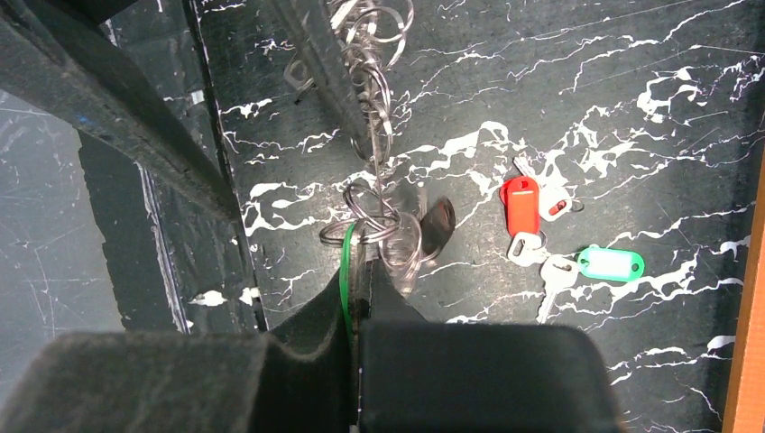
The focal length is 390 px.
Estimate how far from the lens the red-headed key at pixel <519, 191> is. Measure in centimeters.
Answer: about 27.9 centimeters
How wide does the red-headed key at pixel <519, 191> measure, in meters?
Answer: about 0.022 meters
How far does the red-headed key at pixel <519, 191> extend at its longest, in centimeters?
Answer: about 4.0 centimeters
